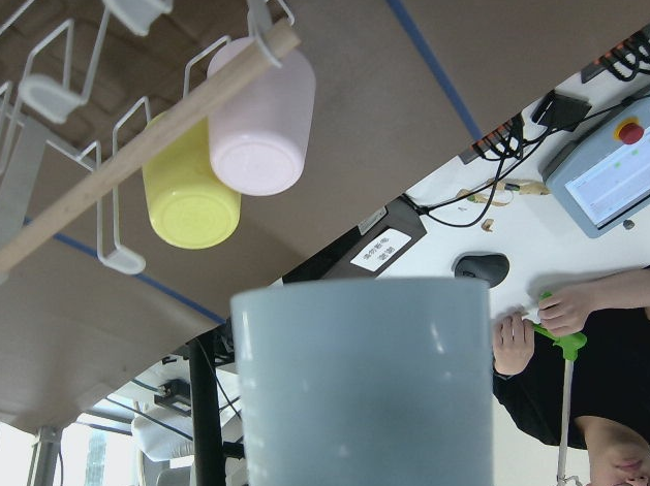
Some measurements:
(1) Find the real distance, not the image one, between the point at (430, 28) and the point at (528, 63). (Unit: centimeters) Roughly is fine. Leave out the unit.
Solution: 12
(2) What is the true 3D distance from the point at (94, 396) to the point at (180, 317) (centimeters)? Roughly is fine. Leave out the unit.
Solution: 23
(3) Of the point at (94, 396) and the point at (528, 63), which lies nearer to the camera?
Solution: point at (528, 63)
(4) Next: the point at (466, 365) or the point at (304, 189), which is closer to the camera?
Solution: point at (466, 365)
(5) Estimate the distance from the camera to the point at (74, 195). (Unit: centimeters) Roughly is fine. Leave out the unit.
Solution: 26
(6) How far back from the lens is the point at (180, 317) (centimeters)? Roughly is fine. Leave out the unit.
Solution: 63
